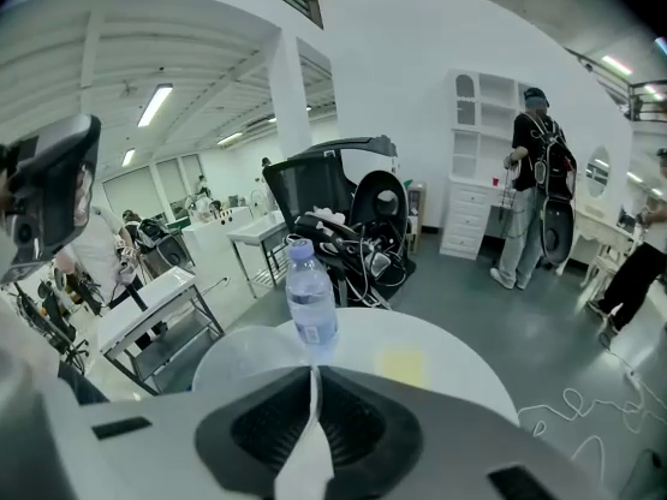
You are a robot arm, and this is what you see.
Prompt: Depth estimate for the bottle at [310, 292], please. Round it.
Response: 9 inches

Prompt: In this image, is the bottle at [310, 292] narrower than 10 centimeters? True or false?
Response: true

